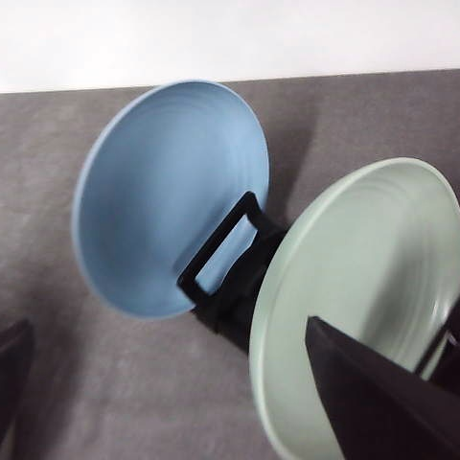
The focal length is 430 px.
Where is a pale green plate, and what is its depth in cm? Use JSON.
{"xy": [368, 261], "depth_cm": 29.6}
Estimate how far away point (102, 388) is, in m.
0.42
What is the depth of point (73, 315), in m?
0.47
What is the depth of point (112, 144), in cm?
31.0
